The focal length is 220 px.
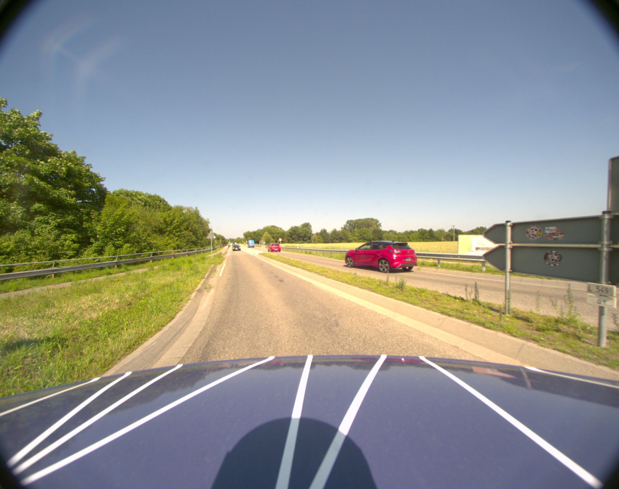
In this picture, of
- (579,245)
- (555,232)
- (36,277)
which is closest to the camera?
(579,245)

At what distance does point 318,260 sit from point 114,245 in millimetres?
17519

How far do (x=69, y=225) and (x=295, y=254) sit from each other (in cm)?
2020

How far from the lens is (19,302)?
7188mm

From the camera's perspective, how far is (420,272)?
9.23m

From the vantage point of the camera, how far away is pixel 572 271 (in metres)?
2.81

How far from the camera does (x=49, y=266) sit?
12804 mm

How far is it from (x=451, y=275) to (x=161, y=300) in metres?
11.1

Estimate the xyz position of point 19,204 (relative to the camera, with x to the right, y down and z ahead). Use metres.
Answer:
(-19.23, -2.77, 14.34)

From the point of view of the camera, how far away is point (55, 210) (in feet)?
54.0

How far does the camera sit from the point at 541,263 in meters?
3.14

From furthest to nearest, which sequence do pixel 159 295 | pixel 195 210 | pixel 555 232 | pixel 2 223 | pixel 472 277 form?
pixel 195 210 → pixel 2 223 → pixel 472 277 → pixel 159 295 → pixel 555 232

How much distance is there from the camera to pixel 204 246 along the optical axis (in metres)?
41.7

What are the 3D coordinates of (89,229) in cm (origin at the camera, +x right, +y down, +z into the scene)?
(-1645, -127, 1620)

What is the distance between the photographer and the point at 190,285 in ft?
26.2

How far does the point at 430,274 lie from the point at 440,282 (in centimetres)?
204

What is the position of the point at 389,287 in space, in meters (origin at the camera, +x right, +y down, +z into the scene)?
(2.41, 1.25, 6.64)

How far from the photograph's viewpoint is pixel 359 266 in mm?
11721

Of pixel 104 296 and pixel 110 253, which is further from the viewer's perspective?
pixel 110 253

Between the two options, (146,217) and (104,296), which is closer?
(104,296)

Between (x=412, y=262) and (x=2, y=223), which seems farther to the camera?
(x=2, y=223)

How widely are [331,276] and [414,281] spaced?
3.35 metres

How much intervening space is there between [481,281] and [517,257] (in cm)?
632
